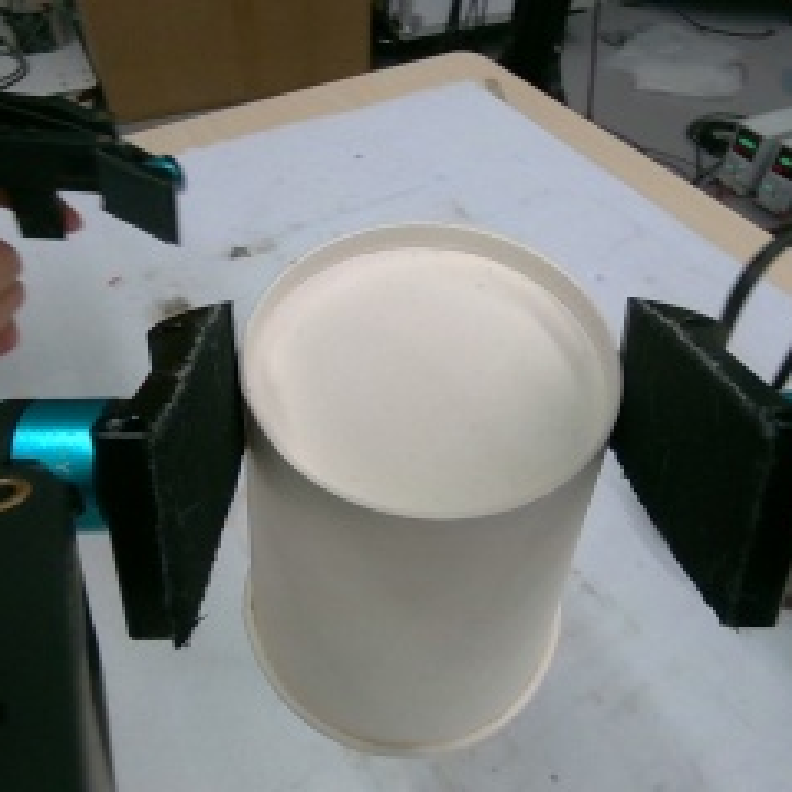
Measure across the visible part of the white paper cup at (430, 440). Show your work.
Physical span ~ 10.0 cm
Opposite edges: (430, 226), (430, 750)
Span in pixels = 750 - 226 = 524 px
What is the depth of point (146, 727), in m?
0.27
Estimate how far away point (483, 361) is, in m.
0.11
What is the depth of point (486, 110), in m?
0.60
